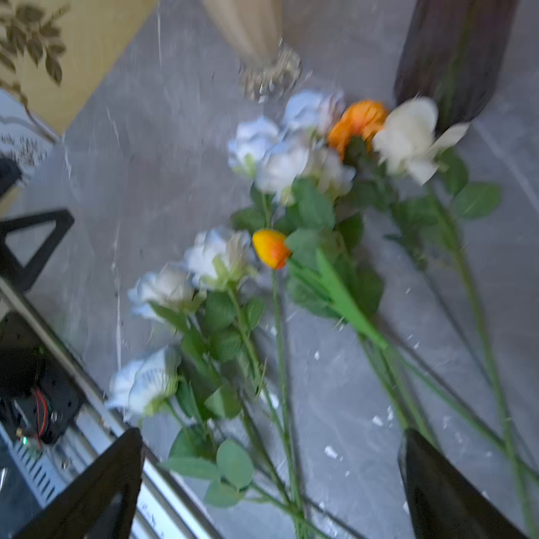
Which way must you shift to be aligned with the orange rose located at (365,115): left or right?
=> That's right.
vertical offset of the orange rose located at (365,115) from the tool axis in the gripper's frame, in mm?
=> For the arm to point straight at the orange rose located at (365,115), its up/down shift in the tool frame is 83 mm up.
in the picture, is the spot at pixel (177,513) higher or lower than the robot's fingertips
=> The spot at pixel (177,513) is lower in the picture.
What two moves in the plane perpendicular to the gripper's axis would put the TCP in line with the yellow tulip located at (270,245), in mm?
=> You'd move 2 mm to the right and 36 mm down.
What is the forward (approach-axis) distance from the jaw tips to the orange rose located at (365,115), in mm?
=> I'd say 297 mm.
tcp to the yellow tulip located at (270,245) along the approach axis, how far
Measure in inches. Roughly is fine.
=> Estimated 10 in.
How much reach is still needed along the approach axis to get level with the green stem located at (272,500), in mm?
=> Estimated 109 mm.
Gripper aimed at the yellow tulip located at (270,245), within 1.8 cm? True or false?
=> false
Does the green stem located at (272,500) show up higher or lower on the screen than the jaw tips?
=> In the image, the green stem located at (272,500) appears lower than the jaw tips.
